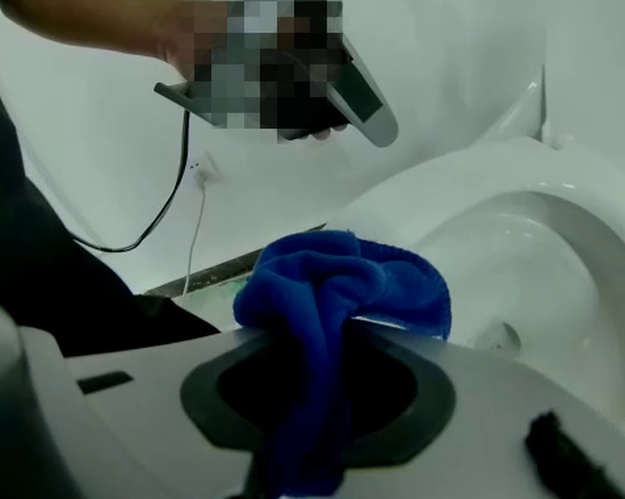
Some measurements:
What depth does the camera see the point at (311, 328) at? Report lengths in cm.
approx. 9.5 cm
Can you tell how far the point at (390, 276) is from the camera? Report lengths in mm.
approx. 108 mm
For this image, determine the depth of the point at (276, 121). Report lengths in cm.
approx. 12.0 cm
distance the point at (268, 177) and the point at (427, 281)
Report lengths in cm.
approx. 47.8 cm
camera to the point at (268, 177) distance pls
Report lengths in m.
approx. 0.497 m
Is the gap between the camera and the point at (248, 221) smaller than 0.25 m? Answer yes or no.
no
